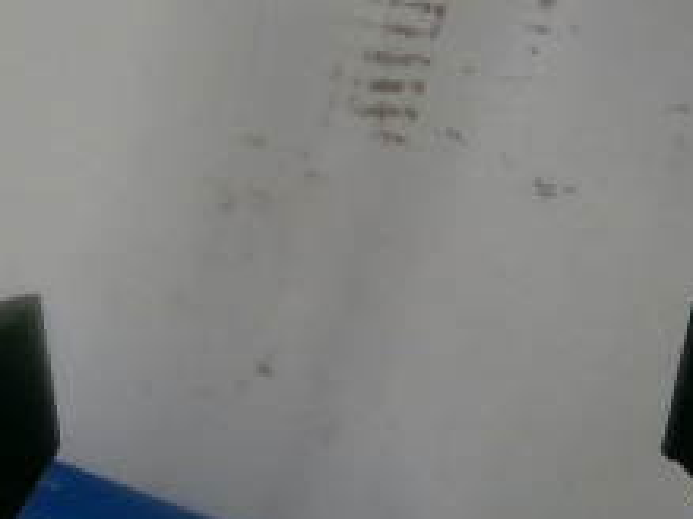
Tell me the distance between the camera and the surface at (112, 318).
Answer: 31.9 cm
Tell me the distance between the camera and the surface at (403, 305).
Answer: 30.3 cm
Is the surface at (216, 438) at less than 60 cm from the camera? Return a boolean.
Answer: true
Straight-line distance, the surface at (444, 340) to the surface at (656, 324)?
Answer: 8.6 cm
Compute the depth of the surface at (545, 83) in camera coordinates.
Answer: 29.4 cm
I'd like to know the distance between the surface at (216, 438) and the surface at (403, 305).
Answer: 10.7 cm
